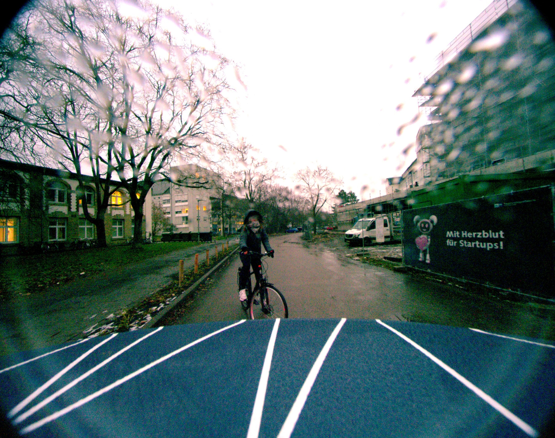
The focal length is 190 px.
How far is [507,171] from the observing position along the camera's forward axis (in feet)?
49.8

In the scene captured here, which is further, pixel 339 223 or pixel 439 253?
pixel 339 223

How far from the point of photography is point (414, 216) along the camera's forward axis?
5.90 m

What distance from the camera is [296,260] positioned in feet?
32.9

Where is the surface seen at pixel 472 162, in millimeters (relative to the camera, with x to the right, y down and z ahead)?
(20800, -6336, 20918)

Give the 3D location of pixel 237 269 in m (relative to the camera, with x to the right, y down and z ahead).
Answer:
(-0.68, 0.79, 3.21)

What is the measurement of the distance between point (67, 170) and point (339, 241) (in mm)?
24935

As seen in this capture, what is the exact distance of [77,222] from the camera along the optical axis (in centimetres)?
1981

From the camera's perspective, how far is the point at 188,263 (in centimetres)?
894

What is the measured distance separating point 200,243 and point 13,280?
48.5 feet

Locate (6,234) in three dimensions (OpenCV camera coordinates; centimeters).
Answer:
(-2211, 105, 1582)

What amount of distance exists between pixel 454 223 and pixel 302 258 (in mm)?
7085

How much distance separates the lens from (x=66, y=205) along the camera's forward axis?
1915 centimetres

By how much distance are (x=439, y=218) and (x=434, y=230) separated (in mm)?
384

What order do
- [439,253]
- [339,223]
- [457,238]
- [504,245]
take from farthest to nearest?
[339,223], [439,253], [457,238], [504,245]

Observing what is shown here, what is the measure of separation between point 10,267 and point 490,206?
17.9 m

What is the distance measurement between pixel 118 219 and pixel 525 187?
31735 mm

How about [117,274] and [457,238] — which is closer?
[457,238]

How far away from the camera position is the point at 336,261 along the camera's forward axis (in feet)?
30.7

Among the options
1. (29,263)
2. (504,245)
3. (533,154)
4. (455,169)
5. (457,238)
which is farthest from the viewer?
(455,169)

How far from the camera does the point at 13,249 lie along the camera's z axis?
16.0 m

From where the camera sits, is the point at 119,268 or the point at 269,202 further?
the point at 269,202

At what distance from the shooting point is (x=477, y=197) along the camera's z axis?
533cm
